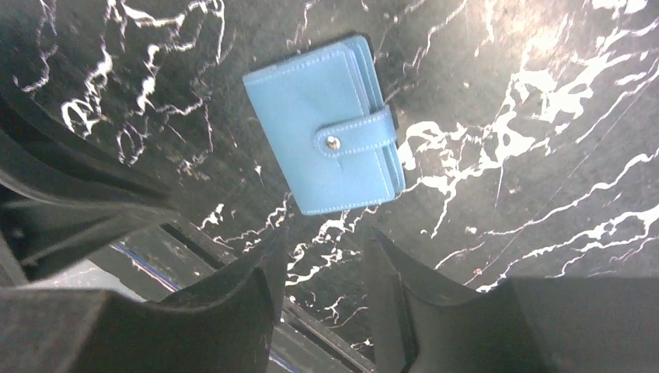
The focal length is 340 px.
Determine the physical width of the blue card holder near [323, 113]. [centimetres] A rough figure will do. Probably around 8 centimetres.
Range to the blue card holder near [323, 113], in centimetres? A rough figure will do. About 20 centimetres.
